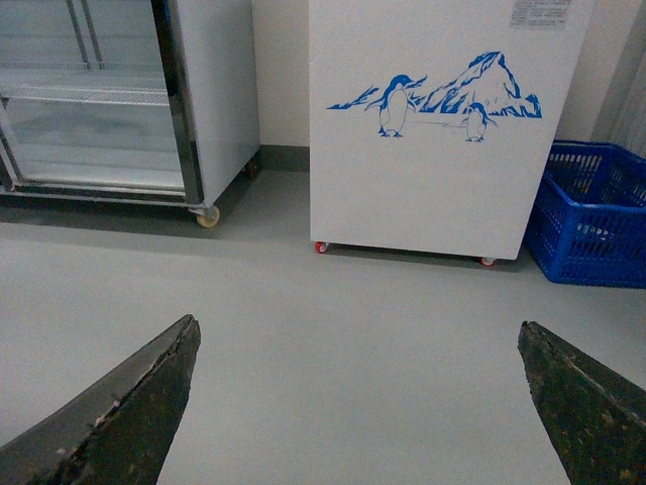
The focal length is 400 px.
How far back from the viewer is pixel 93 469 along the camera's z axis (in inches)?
2.43

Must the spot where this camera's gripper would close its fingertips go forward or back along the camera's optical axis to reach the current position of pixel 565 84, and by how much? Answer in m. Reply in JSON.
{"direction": "forward", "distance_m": 0.598}

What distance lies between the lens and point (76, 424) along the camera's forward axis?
63mm

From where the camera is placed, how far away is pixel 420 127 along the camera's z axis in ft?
2.52

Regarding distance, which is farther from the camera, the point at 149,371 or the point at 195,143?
the point at 195,143

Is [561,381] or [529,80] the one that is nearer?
[561,381]

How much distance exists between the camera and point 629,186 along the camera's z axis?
98.9 centimetres

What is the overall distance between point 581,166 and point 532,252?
31.3 centimetres

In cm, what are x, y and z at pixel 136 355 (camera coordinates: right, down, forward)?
(-3.8, 2.2, 8.1)

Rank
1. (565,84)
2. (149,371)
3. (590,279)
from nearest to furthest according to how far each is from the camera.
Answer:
1. (149,371)
2. (565,84)
3. (590,279)

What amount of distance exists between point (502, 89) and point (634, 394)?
2.505 feet

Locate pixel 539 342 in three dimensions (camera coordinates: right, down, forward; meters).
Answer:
(0.050, 0.021, 0.092)

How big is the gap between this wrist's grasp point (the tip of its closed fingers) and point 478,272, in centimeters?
91.5

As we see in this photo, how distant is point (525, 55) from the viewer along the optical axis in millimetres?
683

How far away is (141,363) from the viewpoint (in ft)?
0.26

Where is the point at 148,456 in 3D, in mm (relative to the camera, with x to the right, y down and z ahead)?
(-34, 41, 78)

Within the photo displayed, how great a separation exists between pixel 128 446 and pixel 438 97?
2.561 ft

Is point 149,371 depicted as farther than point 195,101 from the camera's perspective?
No

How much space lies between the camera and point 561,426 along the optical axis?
0.08m

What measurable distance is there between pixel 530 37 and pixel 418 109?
0.21 m

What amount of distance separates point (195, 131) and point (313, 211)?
30.3cm

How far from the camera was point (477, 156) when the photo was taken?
0.78 meters

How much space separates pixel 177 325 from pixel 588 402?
0.09m

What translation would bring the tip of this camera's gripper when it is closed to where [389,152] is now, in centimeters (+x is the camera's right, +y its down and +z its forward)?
(12.4, -21.3, 70.1)

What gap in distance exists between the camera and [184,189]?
36.79 inches

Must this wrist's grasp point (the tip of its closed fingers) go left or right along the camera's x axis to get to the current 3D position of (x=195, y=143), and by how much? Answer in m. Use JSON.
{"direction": "left", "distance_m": 0.282}

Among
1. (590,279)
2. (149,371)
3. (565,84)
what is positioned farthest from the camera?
(590,279)
